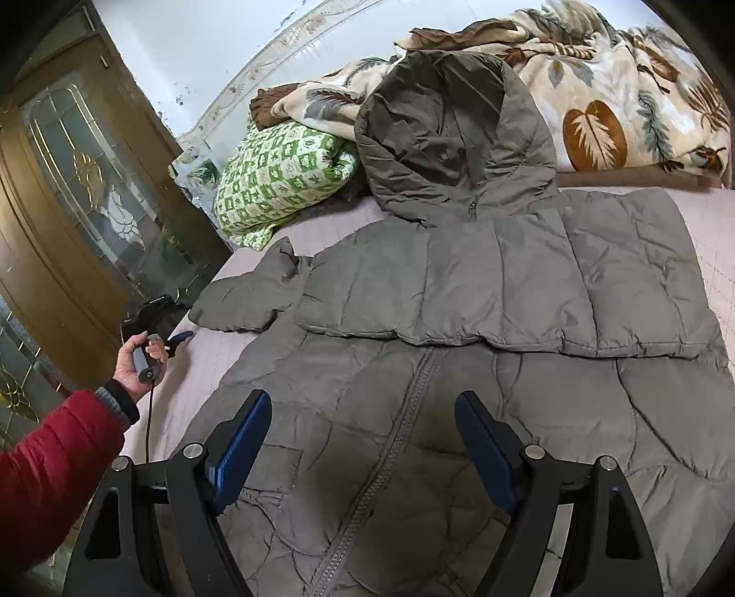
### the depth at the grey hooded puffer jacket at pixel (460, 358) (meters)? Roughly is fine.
Somewhere near 0.20 m.

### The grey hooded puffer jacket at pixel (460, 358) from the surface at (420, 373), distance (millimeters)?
roughly 33 mm

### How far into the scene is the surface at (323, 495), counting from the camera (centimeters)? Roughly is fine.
The depth is 16 cm.

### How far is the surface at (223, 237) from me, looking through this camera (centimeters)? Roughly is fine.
Depth: 104 cm.

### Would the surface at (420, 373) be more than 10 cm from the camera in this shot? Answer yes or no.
yes

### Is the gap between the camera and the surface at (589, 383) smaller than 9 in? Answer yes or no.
yes

